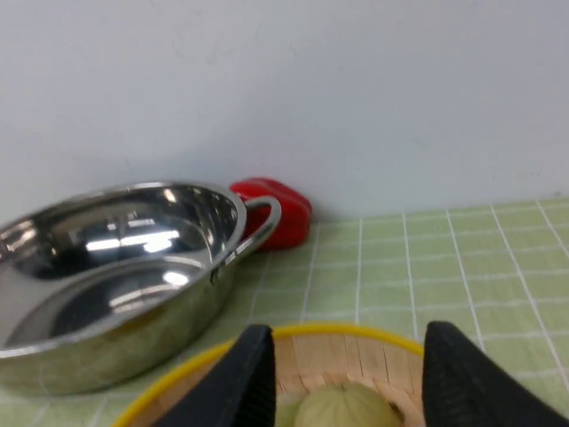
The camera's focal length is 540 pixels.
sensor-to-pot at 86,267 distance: 586 millimetres
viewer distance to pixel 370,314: 452 millimetres
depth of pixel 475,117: 540 millimetres
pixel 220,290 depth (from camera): 458 millimetres
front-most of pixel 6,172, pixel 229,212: pixel 229,212
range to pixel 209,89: 564 millimetres
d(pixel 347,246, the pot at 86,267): 275 millimetres
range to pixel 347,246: 565 millimetres
